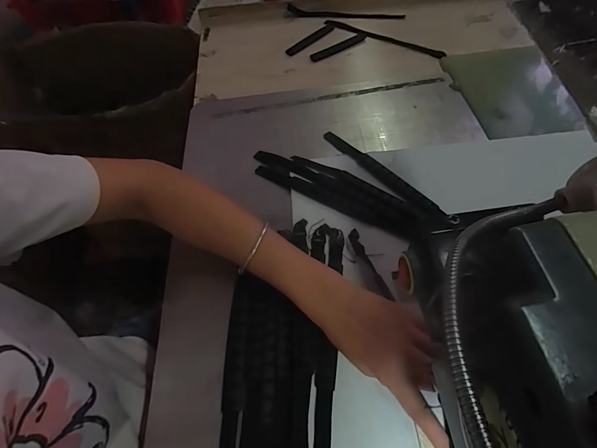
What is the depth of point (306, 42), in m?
0.647
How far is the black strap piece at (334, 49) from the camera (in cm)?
63.5
